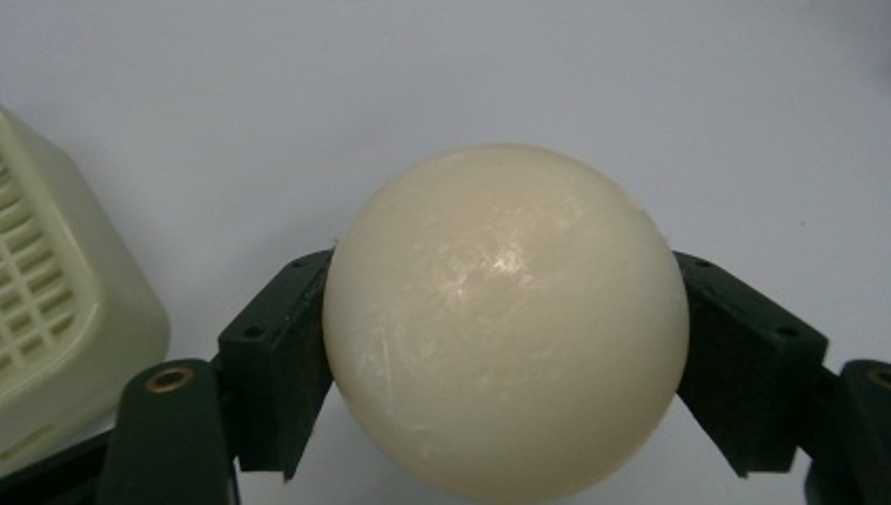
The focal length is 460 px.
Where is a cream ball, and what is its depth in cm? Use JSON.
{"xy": [505, 297], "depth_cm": 6.9}
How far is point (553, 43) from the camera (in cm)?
22.0
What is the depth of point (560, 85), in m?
0.208
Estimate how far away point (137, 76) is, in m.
0.205
